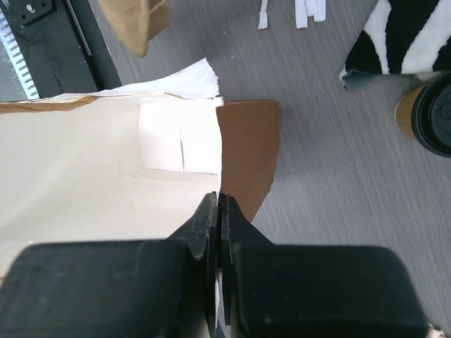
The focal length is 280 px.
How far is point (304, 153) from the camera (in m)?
0.390
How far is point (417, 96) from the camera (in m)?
0.274
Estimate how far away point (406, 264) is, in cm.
39.3
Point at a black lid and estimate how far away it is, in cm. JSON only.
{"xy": [431, 114], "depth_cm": 26.0}
